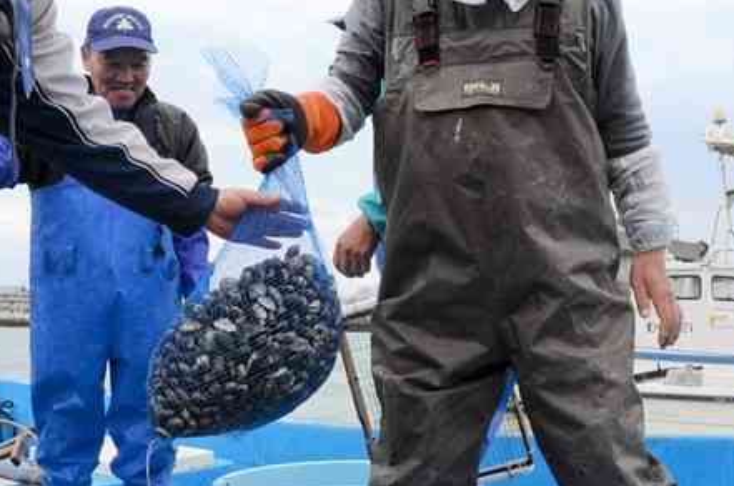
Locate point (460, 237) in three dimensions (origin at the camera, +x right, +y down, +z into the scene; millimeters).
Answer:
(194, -11, 2165)

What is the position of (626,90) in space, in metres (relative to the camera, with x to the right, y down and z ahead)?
(0.56, -0.33, 2.29)

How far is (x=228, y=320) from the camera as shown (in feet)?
6.42

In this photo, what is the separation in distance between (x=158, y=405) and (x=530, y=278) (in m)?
0.79

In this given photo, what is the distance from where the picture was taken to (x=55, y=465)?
3028mm

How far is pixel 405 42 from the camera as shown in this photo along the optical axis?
2277 mm

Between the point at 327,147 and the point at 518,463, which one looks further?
the point at 518,463

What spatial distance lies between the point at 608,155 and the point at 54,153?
3.99ft

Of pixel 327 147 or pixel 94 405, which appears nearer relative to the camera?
pixel 327 147

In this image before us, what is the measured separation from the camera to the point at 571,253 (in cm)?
214

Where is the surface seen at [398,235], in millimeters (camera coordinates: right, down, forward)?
(68, -16, 2250)

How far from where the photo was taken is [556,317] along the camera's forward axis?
2.12 m

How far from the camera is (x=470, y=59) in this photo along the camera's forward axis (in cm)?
217

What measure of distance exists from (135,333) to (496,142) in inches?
56.9

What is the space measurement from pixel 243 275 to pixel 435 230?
436 mm

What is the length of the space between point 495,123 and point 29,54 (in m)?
0.94

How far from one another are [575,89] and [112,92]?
1.63 m

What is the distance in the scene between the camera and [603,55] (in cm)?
225

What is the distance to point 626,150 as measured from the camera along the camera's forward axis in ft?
7.66

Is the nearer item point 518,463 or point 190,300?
point 190,300

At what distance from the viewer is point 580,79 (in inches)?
86.1
